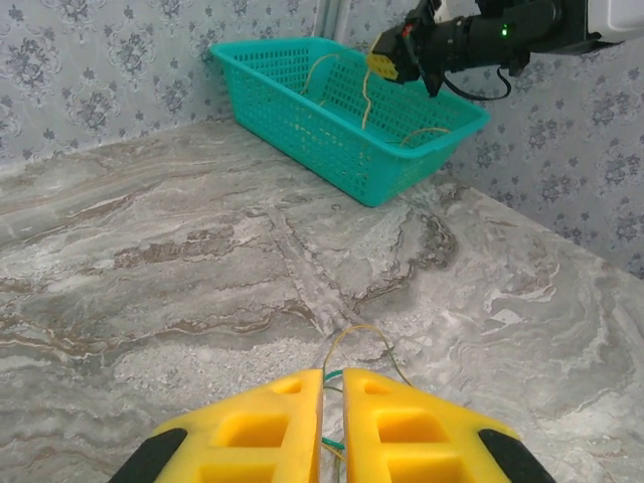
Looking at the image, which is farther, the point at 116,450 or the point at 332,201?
the point at 332,201

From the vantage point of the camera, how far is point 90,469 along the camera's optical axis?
23.9cm

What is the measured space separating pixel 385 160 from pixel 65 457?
1.232ft

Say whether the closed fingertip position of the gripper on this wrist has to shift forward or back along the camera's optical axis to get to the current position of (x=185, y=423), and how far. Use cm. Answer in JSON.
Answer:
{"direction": "back", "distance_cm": 2.7}

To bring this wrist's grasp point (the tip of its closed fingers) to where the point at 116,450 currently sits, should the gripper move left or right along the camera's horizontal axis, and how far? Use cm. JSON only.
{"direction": "left", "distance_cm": 13.6}

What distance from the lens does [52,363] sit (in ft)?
0.925

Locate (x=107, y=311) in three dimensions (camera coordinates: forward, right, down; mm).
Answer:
(323, -181, 57)

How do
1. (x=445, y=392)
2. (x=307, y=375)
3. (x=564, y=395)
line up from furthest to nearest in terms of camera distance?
(x=564, y=395) > (x=445, y=392) > (x=307, y=375)

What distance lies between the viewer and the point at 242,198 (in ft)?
1.560

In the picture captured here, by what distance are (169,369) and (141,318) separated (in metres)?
0.055

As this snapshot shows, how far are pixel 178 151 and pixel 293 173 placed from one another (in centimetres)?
15.6

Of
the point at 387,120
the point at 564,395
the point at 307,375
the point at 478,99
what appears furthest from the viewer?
the point at 387,120

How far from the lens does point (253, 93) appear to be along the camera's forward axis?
53.7 cm

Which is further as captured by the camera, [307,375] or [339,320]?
[339,320]

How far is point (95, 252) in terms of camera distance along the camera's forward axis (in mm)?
367

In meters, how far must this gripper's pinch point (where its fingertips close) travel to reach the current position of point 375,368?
0.256

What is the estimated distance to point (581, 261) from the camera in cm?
52.5

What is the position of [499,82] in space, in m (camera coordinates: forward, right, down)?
(0.601, 0.265, -0.246)

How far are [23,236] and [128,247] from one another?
0.092 meters

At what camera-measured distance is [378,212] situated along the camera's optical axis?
0.512 metres

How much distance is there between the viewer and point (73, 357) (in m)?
0.289

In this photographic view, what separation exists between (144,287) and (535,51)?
17.24 inches

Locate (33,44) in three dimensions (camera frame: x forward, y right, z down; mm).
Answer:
(410, -307, -207)

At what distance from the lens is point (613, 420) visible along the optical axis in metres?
0.344

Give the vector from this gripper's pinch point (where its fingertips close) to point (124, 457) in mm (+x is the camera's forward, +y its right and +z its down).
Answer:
(155, -130, 101)

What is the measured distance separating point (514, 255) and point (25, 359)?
513 millimetres

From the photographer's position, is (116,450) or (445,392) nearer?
(116,450)
